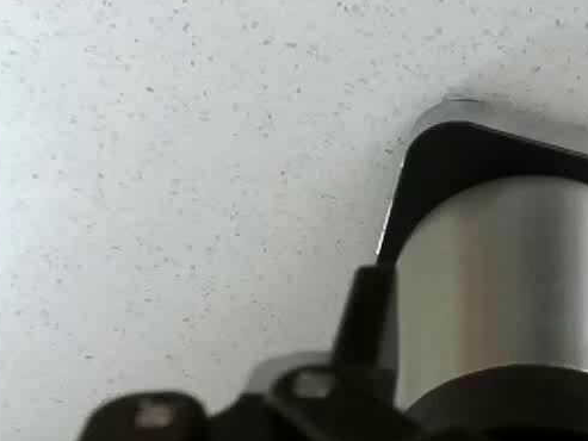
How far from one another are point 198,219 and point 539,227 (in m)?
0.233

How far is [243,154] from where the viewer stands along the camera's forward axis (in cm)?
52.3

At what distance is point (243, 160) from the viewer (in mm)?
525

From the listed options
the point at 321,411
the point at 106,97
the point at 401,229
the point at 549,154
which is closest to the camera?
the point at 321,411

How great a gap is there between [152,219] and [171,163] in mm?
44

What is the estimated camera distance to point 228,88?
50.1 cm

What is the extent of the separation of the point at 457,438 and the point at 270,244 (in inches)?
18.10

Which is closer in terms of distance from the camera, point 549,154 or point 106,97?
point 549,154

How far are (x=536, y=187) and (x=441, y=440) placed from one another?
1.145 feet

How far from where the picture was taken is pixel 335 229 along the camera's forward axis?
53.8cm

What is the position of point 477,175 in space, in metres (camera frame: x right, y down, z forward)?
(0.094, -0.023, 0.444)

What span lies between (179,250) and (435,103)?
0.195 m

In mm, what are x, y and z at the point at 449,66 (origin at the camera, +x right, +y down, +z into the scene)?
(82, -83, 461)

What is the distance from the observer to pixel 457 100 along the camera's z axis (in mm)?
469

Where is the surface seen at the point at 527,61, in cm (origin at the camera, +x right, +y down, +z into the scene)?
(12.3, -8.5, 44.9)

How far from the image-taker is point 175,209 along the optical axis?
556mm

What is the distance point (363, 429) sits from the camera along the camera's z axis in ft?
0.350

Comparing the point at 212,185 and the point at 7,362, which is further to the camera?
the point at 7,362

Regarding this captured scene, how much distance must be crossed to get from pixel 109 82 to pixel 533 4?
0.786 feet

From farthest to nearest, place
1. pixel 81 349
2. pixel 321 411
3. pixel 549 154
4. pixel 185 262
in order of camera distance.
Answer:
pixel 81 349 > pixel 185 262 > pixel 549 154 > pixel 321 411

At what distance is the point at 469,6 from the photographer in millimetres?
441

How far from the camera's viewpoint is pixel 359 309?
0.459 feet

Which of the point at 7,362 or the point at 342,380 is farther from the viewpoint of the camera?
the point at 7,362
